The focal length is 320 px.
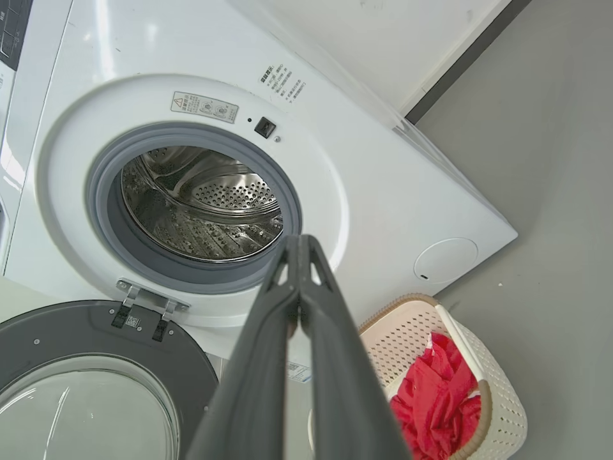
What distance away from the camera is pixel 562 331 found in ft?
1.543

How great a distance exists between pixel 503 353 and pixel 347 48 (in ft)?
2.687

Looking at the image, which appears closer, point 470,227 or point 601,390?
point 601,390

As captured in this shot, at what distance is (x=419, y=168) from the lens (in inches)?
18.00

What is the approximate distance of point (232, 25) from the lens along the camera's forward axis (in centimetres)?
33.2

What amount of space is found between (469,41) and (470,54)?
3.6cm

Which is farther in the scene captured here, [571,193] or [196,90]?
[571,193]

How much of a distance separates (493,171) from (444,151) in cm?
18.1

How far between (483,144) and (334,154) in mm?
510

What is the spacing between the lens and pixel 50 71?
13.60 inches

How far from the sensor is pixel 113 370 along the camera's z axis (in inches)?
20.02

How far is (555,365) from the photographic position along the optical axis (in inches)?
18.03

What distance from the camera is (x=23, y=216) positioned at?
0.464 metres

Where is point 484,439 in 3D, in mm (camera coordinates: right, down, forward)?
(203, 239, 362)

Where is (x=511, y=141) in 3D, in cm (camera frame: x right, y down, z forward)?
(44.3, -19.1, 69.7)

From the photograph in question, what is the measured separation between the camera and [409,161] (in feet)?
1.469

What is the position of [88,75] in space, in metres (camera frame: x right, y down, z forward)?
(-0.253, -0.179, 0.351)

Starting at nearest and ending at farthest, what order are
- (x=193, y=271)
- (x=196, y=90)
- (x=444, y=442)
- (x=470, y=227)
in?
(x=196, y=90) < (x=444, y=442) < (x=470, y=227) < (x=193, y=271)

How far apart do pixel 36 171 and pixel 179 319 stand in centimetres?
36.5

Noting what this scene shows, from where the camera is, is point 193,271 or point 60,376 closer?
point 60,376

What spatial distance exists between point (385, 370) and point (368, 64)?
80.2cm

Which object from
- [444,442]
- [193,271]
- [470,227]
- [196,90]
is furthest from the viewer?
[193,271]

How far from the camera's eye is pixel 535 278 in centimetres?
53.5
